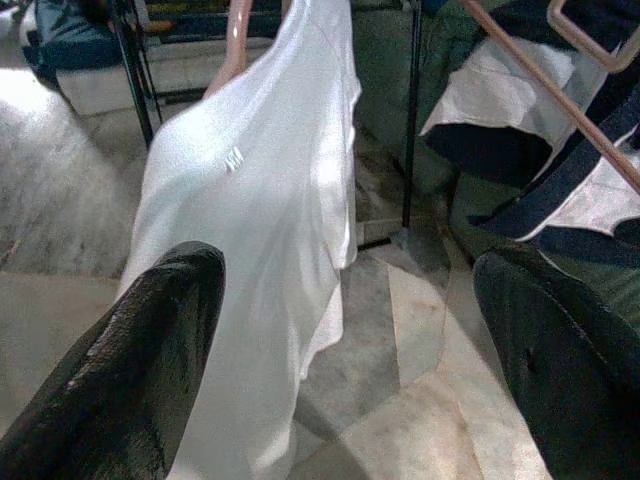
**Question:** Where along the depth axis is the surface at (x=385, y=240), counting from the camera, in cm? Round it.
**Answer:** 104 cm

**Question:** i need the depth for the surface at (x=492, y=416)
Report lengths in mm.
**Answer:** 815 mm

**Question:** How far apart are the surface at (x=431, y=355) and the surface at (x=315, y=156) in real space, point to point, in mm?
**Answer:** 660 mm

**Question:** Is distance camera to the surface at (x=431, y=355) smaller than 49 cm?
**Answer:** No

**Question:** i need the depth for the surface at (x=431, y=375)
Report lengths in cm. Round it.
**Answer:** 85 cm

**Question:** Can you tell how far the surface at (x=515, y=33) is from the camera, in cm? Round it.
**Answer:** 41 cm

